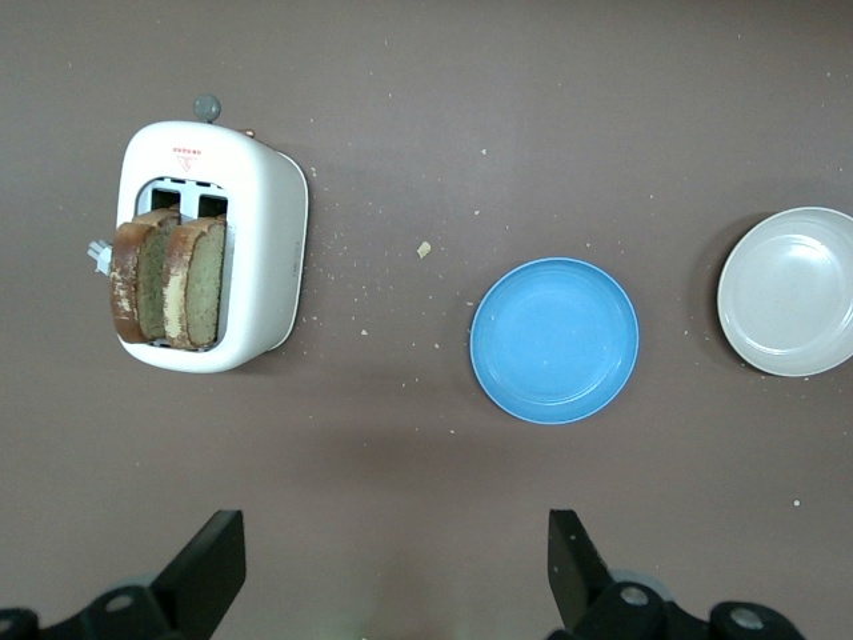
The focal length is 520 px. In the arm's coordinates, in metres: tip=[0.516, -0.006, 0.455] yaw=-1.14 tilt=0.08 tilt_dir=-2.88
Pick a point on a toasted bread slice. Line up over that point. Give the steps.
Toasted bread slice: at (140, 243)
Going straight down, the gripper lands at: (427, 311)
Gap right in the picture ≈ -0.213 m
Gap up in the picture ≈ 0.089 m
Picture right, in the arm's axes = (cos(yaw), sin(yaw)) = (cos(-1.14), sin(-1.14)) = (0.418, -0.909)
Picture up, in the arm's axes = (-sin(yaw), cos(yaw)) = (0.909, 0.418)
Move = gap right × picture right + gap up × picture up = -0.213 × (0.418, -0.909) + 0.089 × (0.909, 0.418) = (-0.008, 0.231) m
Target = tip + move = (0.516, -0.006) + (-0.008, 0.231) = (0.508, 0.225) m
Distance to move = √((-0.008)² + 0.231²) = 0.231 m
Lined up before the move (within 0.02 m)? 0.231 ≥ 0.02, so no
